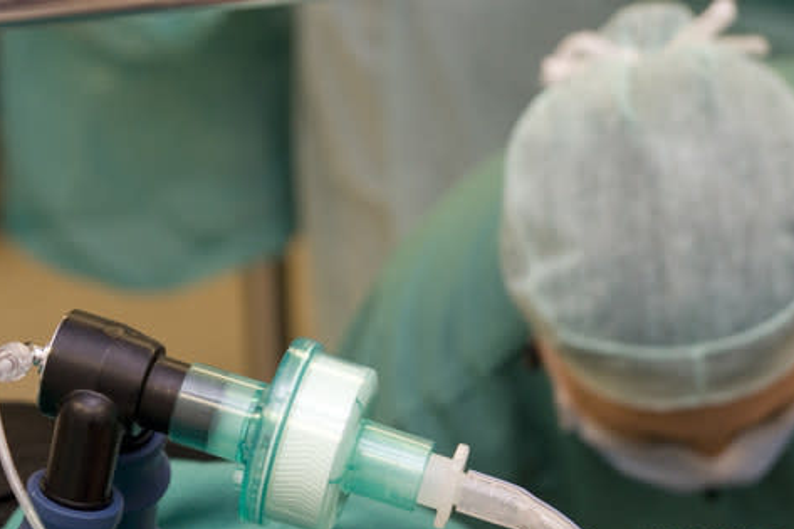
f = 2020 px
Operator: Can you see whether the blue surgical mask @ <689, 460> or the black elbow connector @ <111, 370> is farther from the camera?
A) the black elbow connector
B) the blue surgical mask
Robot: B) the blue surgical mask
